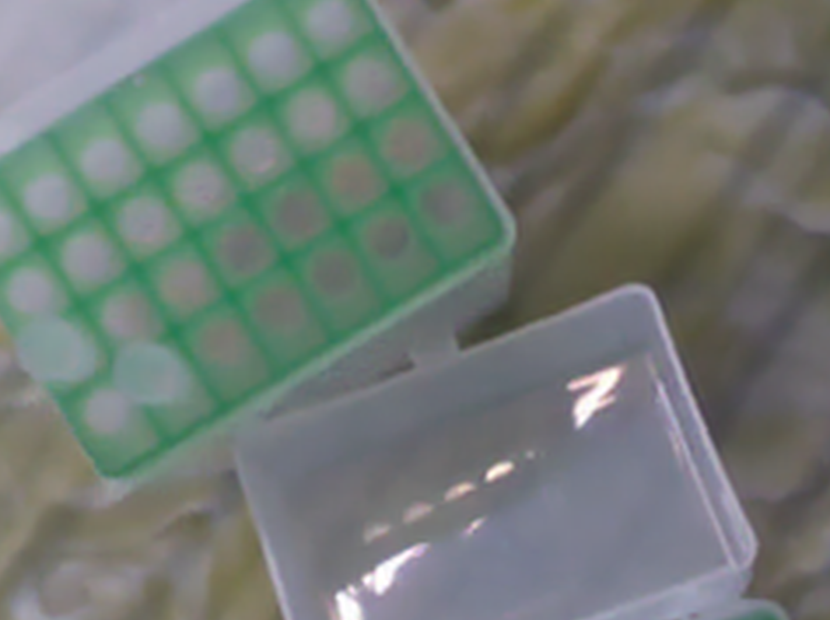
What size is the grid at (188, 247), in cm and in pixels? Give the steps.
Actual span: about 12.2 cm
Edge pixels: (18, 356), (428, 95)
Span in pixels = sqrt((428 - 18)^2 + (356 - 95)^2) = 486 px
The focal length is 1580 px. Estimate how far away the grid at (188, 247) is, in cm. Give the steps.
Distance from the camera = focal length * actual span / span in pixels = 1580 * 12.2 / 486 = 39.7 cm
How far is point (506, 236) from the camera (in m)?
0.40
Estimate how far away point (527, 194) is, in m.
0.53
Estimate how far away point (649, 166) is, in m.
0.53
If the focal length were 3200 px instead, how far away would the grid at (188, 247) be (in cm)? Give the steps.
Distance from the camera = focal length * actual span / span in pixels = 3200 * 12.2 / 486 = 80.3 cm
